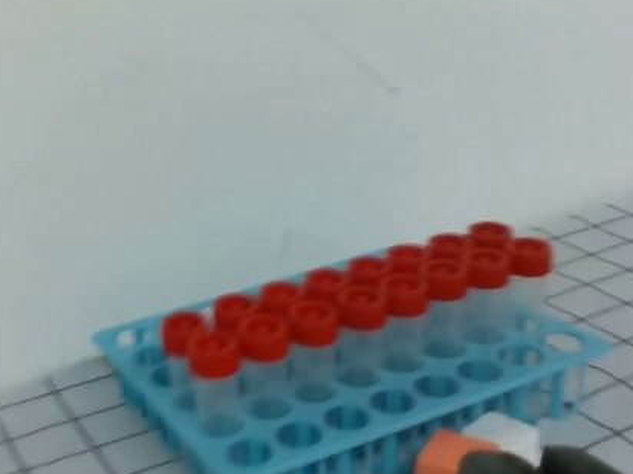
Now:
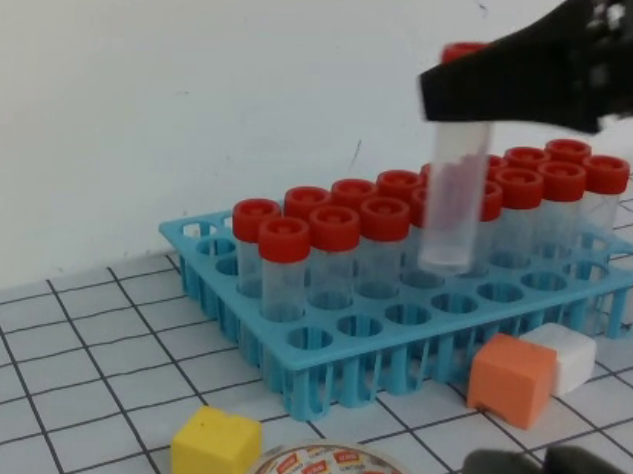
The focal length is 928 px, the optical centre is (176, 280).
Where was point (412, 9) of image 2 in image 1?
[330, 99]
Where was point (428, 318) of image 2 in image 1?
[368, 421]
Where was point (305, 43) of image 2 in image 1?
[228, 140]
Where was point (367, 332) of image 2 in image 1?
[308, 441]
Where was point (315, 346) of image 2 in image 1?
[256, 461]
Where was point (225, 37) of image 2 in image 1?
[147, 141]
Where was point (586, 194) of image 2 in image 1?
[511, 279]
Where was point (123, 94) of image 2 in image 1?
[48, 205]
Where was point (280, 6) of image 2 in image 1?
[200, 107]
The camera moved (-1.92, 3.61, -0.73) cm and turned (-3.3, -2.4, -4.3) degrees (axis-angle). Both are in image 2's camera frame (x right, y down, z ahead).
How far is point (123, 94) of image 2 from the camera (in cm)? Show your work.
In image 1: (48, 205)
Lens distortion: small
Without the rotation = (48, 205) rotated by (3.3, 2.4, 4.3) degrees = (95, 143)
Disparity in y = 143 − 94 = 49 px
Pixels from centre = 143 − 280 = -137 px
Depth = (focal length × move down − pixels from centre × move ahead) / disparity = (928 × 3.61 − (-137) × (-0.73)) / 49 = (3350.08 − 100.01) / 49 = 3250.07 / 49 = 66.3 cm
